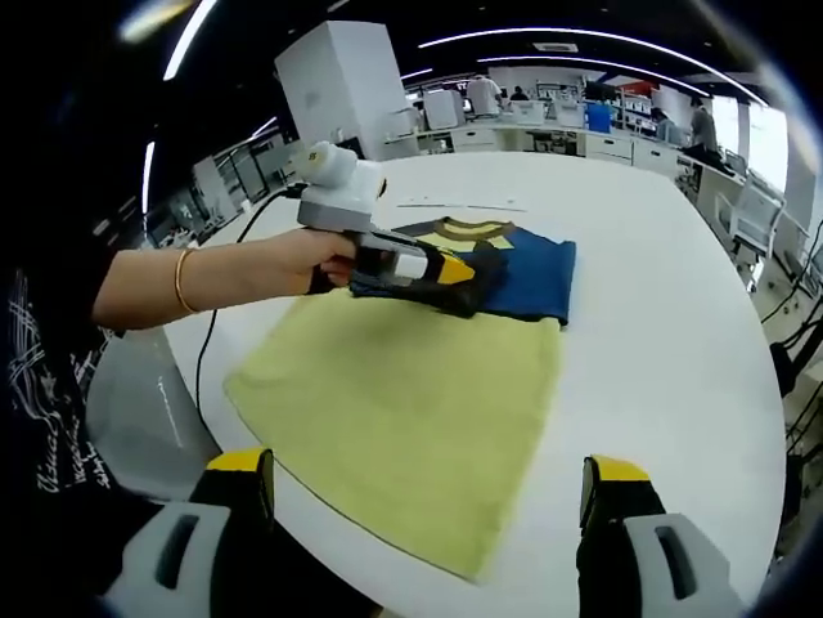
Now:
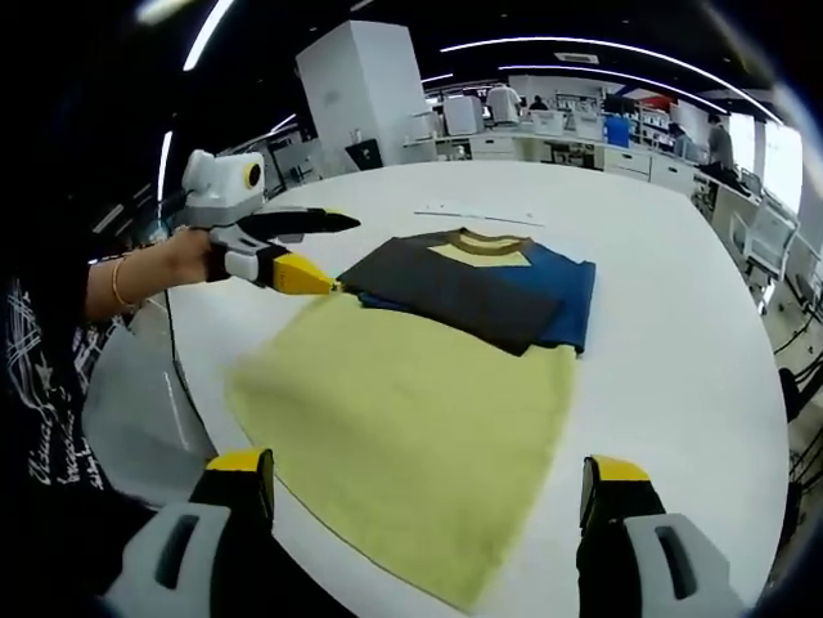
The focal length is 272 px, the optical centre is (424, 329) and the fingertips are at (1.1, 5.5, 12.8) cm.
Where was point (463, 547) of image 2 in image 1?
[464, 519]
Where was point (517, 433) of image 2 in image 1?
[508, 403]
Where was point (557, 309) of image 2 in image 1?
[540, 286]
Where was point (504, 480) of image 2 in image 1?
[499, 450]
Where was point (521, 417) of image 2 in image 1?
[510, 388]
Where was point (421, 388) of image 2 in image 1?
[413, 367]
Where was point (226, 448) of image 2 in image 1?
[229, 443]
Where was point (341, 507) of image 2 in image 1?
[348, 489]
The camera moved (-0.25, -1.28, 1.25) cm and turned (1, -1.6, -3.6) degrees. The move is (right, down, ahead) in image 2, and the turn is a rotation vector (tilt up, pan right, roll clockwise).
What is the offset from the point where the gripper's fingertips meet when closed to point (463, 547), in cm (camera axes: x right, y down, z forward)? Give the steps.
Match in image 1: (464, 519)
Lens distortion: too large to triangulate
Estimated depth ≈ 13.7 cm
Right of the camera ≈ 2.6 cm
Down from the camera ≈ 14.6 cm
From the fingertips = (right, down, depth) − fingertips = (2.6, 14.6, 13.7) − (1.1, 5.5, 12.8) = (1.5, 9.1, 0.9) cm
Between the fingers? no
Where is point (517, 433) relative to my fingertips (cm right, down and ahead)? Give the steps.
Match in image 1: (508, 403)
Lens distortion: too large to triangulate
Estimated depth ≈ 19.2 cm
Right of the camera ≈ 7.2 cm
Down from the camera ≈ 8.1 cm
From the fingertips = (right, down, depth) − fingertips = (7.2, 8.1, 19.2) − (1.1, 5.5, 12.8) = (6.1, 2.6, 6.4) cm
Between the fingers? no
